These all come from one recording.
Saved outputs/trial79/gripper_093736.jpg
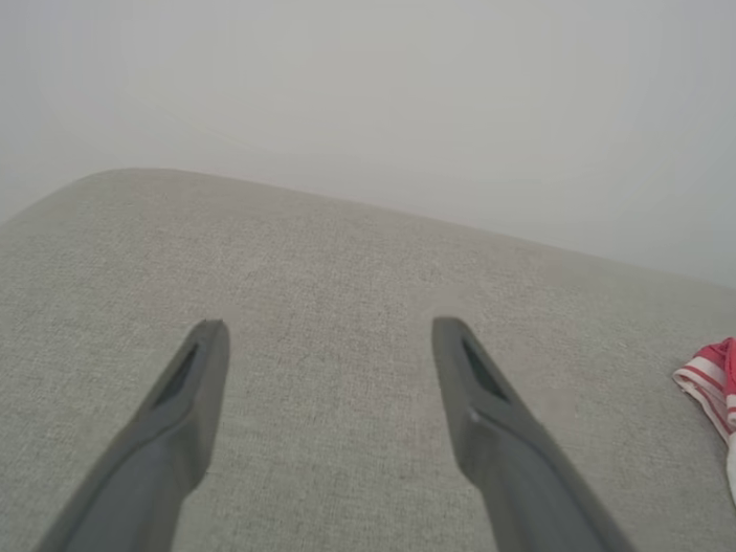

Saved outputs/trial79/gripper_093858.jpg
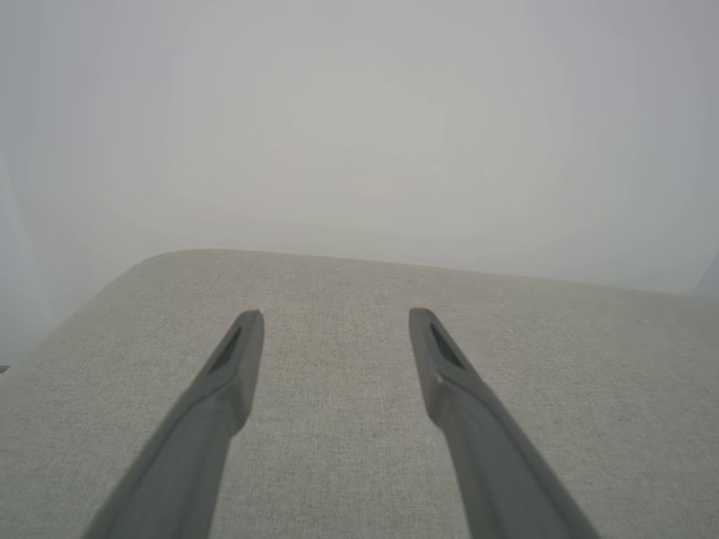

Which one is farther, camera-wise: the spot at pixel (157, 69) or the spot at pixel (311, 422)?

The spot at pixel (157, 69) is deeper.

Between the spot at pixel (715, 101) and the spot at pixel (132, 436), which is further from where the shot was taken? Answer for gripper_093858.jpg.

I'd go with the spot at pixel (715, 101).

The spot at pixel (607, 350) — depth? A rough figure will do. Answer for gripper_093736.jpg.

About 0.32 meters.

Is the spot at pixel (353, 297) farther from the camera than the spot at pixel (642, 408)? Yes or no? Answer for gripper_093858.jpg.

Yes.

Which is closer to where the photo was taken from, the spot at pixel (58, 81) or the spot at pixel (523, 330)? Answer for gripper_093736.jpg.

The spot at pixel (523, 330), by the look of it.

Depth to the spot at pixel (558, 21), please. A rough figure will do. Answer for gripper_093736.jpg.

It's roughly 0.52 meters from the lens.

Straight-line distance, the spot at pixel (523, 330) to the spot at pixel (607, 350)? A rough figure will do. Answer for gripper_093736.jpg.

I get 0.05 meters.

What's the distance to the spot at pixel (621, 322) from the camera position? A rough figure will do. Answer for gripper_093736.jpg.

About 0.35 meters from the camera.

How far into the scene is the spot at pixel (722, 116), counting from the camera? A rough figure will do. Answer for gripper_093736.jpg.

Approximately 0.57 meters.

